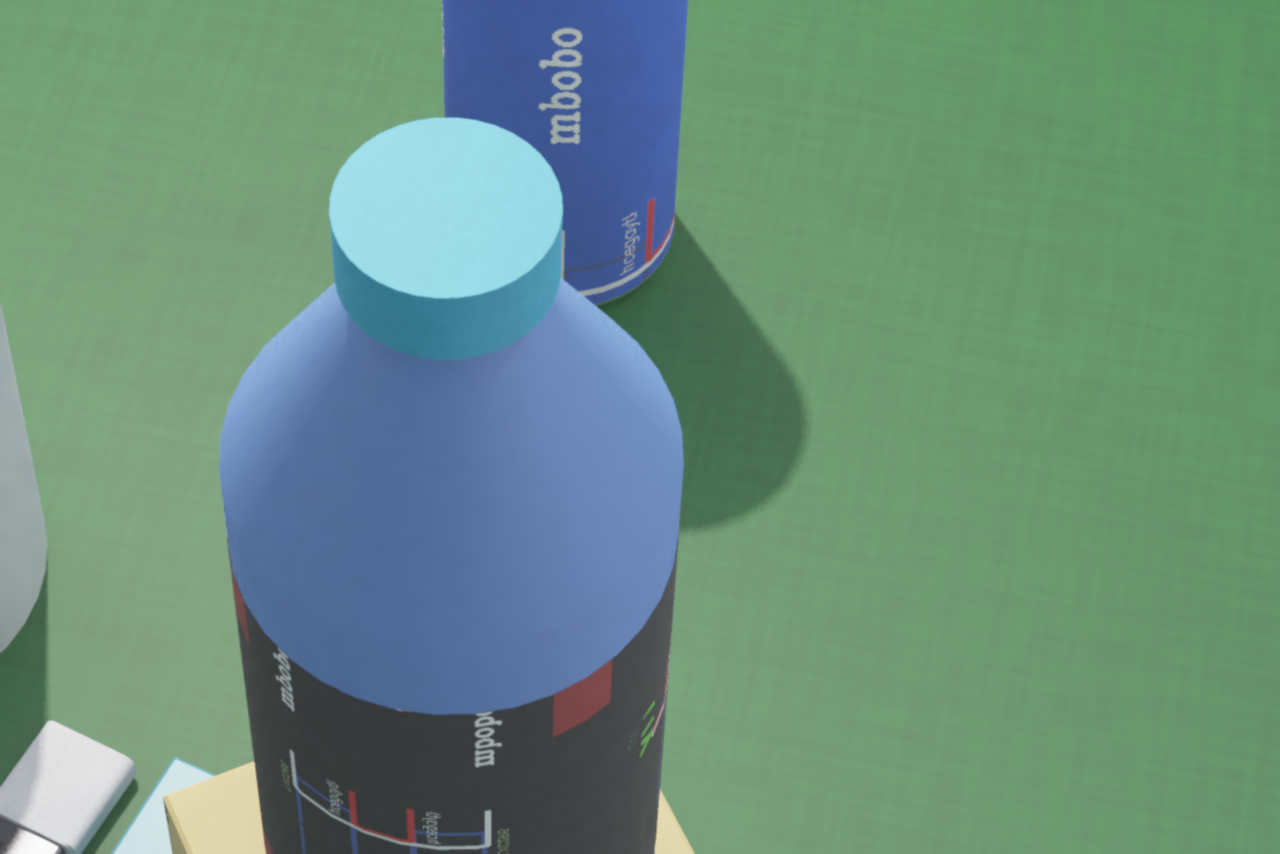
camera range to the bottle at column 453, row 527	17.7 inches
pixel column 452, row 433 depth	17.5 inches
extra depth of pixel column 915, row 512 over pixel column 381, row 221	12.4 inches
nearest to cam (pixel column 523, row 11|pixel column 412, row 38)	pixel column 523, row 11
pixel column 631, row 86 depth value	28.1 inches
